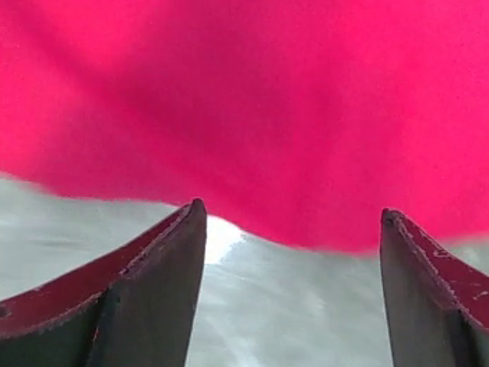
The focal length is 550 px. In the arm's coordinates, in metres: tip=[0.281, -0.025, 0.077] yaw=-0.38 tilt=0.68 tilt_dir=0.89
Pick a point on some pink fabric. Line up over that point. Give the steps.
Pink fabric: at (302, 23)
Where the gripper would land: (259, 158)
Error right in the picture ≈ 0.017 m
Error up in the picture ≈ 0.052 m
Picture right, in the arm's axes = (cos(yaw), sin(yaw)) = (cos(-0.38), sin(-0.38)) = (0.929, -0.371)
Picture up, in the arm's axes = (-sin(yaw), cos(yaw)) = (0.371, 0.929)
Move = error right × picture right + error up × picture up = 0.017 × (0.929, -0.371) + 0.052 × (0.371, 0.929) = (0.035, 0.042) m
Goal = tip + move = (0.281, -0.025) + (0.035, 0.042) = (0.316, 0.017) m
Length of the move = √(0.035² + 0.042²) = 0.055 m
Lined up before the move (within 0.02 m)? 0.055 ≥ 0.02, so no
